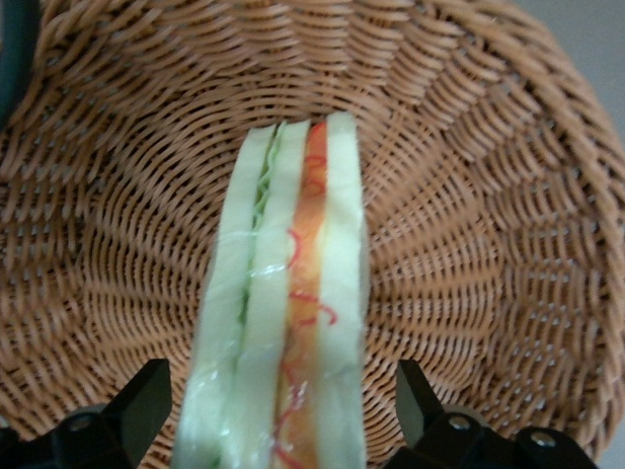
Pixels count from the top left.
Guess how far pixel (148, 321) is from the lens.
205 millimetres
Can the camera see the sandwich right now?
yes
